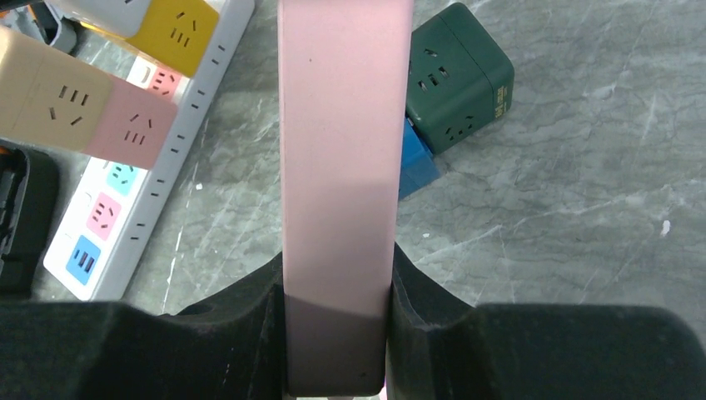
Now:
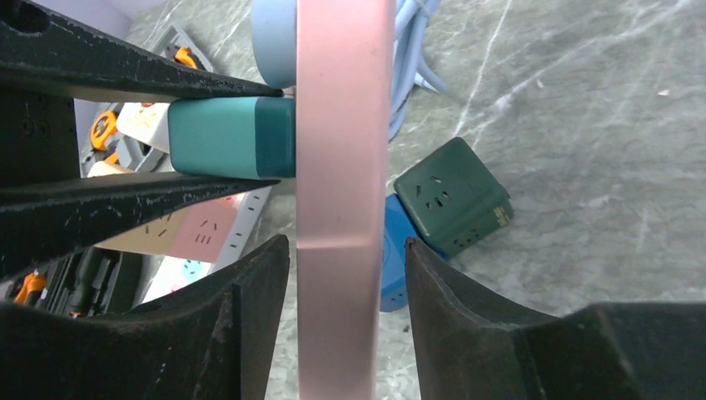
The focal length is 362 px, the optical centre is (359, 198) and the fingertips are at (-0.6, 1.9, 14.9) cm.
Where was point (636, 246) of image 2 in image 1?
[640, 138]
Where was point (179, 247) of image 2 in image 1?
[102, 145]
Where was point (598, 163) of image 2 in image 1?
[606, 48]
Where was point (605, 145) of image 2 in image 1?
[617, 27]
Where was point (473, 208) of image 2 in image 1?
[474, 87]
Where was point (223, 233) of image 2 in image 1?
[161, 134]
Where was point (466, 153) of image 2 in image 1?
[469, 20]
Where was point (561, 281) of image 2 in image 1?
[557, 177]
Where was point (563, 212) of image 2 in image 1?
[563, 103]
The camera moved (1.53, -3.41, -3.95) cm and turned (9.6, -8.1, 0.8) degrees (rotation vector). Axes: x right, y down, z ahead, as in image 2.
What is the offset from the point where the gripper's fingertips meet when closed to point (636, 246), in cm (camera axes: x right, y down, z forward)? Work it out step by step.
In image 1: (640, 138)
Lens distortion: small
Without the rotation = (640, 138) rotated by (-9.6, 8.1, -0.8) degrees = (727, 191)
Disparity in x = 727 - 636 = 91 px
Pixels from centre = 727 - 359 = 368 px
Depth = (focal length * move right - pixels from centre * move ahead) / disparity = (362 * 1.53 - 368 * (-3.95)) / 91 = (553.86 - (-1453.6)) / 91 = 2007.46 / 91 = 22.1 cm
Right of the camera ~ 17.2 cm
Down from the camera ~ 2.9 cm
Offset = (right, down, depth) - fingertips = (17.2, 2.9, 22.1) - (-0.6, 1.9, 14.9) = (17.8, 1.0, 7.2) cm
Is that point where the fingertips would close? no
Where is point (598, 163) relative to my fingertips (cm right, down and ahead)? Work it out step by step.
In image 1: (606, 48)
Lens distortion: small
Without the rotation = (606, 48) rotated by (-9.6, 8.1, -0.8) degrees = (670, 99)
Disparity in x = 670 - 598 = 72 px
Pixels from centre = 670 - 359 = 311 px
Depth = (focal length * move right - pixels from centre * move ahead) / disparity = (362 * 1.53 - 311 * (-3.95)) / 72 = (553.86 - (-1228.45)) / 72 = 1782.31 / 72 = 24.8 cm
Right of the camera ~ 16.6 cm
Down from the camera ~ -2.4 cm
Offset = (right, down, depth) - fingertips = (16.6, -2.4, 24.8) - (-0.6, 1.9, 14.9) = (17.2, -4.3, 9.9) cm
Is that point where the fingertips would close? no
